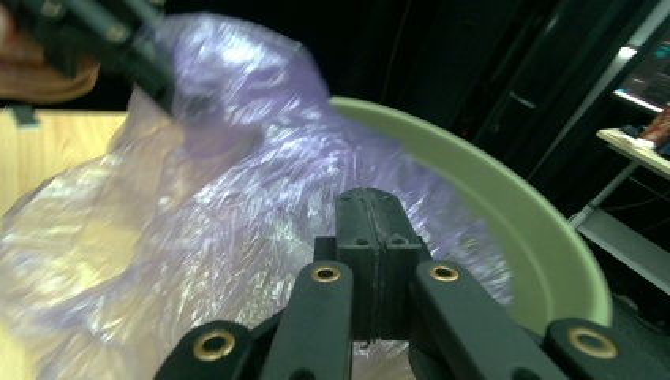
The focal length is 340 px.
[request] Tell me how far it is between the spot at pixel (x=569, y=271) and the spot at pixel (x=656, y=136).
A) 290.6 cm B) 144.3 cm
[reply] B)
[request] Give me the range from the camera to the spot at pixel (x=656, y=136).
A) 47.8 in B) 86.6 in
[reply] A)
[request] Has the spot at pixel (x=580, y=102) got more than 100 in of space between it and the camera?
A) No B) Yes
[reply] A)
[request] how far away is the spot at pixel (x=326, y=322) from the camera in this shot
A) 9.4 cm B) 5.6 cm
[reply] B)
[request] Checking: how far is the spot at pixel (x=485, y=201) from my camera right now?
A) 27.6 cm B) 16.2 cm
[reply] A)
